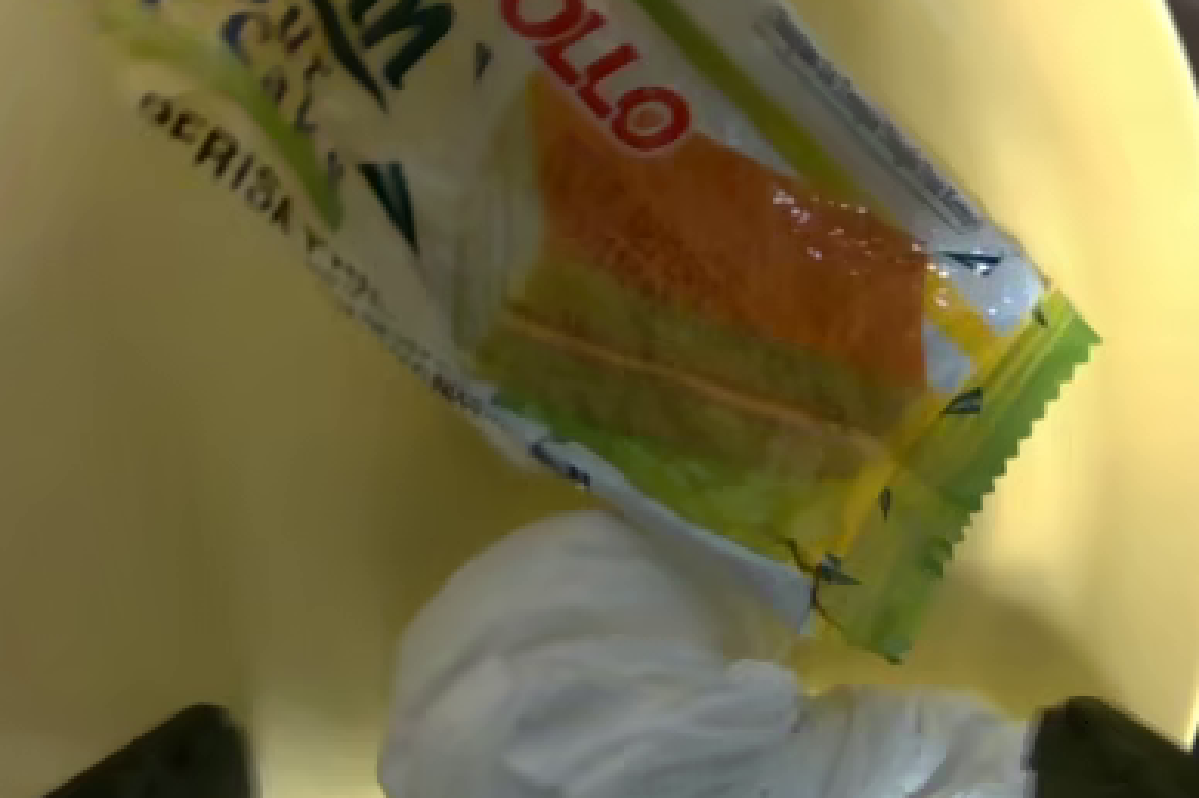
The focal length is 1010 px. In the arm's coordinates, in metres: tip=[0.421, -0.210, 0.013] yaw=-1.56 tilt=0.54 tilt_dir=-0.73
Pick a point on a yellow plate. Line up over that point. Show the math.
Yellow plate: at (57, 493)
Going straight down, the gripper lands at: (621, 755)
Offset right in the image ≈ -0.049 m
Offset up in the image ≈ 0.025 m
Image right, in the arm's axes = (cos(yaw), sin(yaw)) = (cos(-1.56), sin(-1.56)) = (0.011, -1.000)
Image up, in the arm's axes = (-sin(yaw), cos(yaw)) = (1.000, 0.011)
Move = offset right * image right + offset up * image up = -0.049 * (0.011, -1.000) + 0.025 * (1.000, 0.011) = (0.024, 0.049) m
Goal = tip + move = (0.421, -0.210) + (0.024, 0.049) = (0.445, -0.161) m
Length of the move = sqrt(0.024^2 + 0.049^2) = 0.055 m
Lined up already (within 0.02 m)? 0.055 >= 0.02, so no
